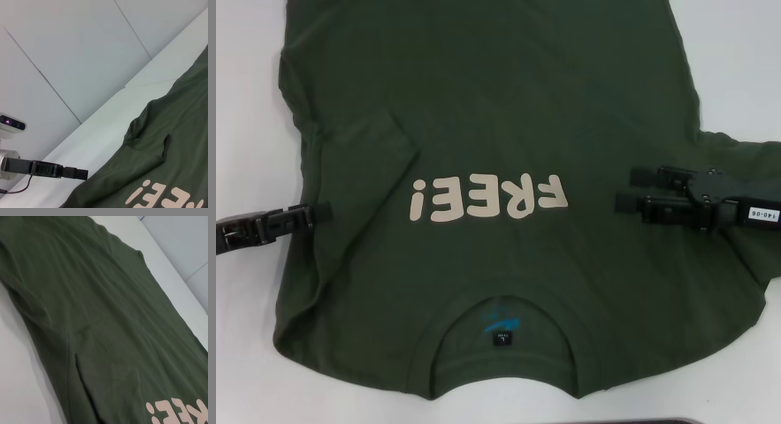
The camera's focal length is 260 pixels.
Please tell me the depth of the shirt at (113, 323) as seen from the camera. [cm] That's 36.2 cm.
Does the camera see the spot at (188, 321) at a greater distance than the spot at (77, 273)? Yes.
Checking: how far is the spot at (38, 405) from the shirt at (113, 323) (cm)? Roughly 18.6 cm.
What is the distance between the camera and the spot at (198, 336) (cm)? 64.9 cm, roughly.
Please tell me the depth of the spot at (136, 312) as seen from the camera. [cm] Somewhere near 45.1 cm.
